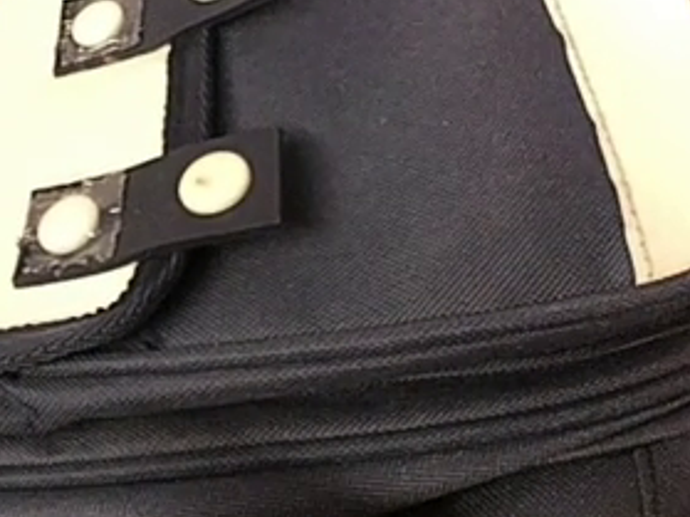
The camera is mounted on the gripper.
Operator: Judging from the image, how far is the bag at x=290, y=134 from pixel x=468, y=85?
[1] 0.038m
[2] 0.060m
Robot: [1] 0.038m
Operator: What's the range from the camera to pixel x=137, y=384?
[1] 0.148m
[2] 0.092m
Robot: [1] 0.148m
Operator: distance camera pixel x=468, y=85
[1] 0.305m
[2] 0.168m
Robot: [2] 0.168m
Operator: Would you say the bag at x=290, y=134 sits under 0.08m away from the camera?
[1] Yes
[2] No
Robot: [2] No
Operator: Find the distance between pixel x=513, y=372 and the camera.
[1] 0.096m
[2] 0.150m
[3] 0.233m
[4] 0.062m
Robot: [2] 0.150m
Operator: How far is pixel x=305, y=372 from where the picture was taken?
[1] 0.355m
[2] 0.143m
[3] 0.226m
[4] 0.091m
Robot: [2] 0.143m
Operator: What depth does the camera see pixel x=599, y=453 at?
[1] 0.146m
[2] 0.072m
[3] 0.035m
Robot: [1] 0.146m
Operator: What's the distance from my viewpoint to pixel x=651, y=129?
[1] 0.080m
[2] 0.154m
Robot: [2] 0.154m
